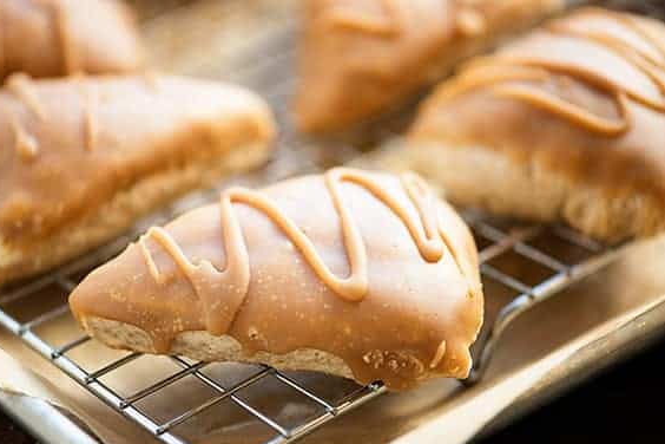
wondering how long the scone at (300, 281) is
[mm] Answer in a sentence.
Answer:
Measured end to end, the scone at (300, 281) is approximately 88 mm.
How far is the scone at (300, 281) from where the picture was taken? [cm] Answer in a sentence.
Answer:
Measured from the camera, the scone at (300, 281) is 39.5 cm away.
